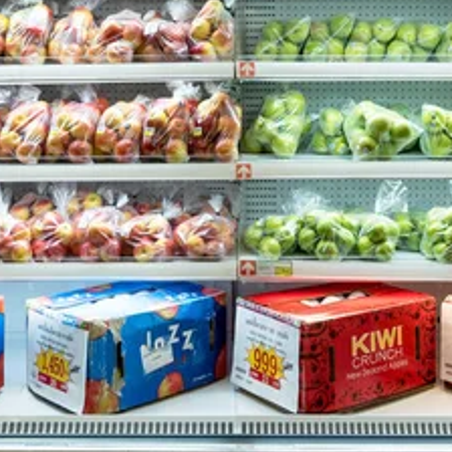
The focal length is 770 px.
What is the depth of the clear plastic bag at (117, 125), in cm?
242.8
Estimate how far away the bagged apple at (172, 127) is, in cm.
242.8
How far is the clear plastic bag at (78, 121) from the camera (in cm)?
244.1
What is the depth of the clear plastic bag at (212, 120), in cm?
241.4
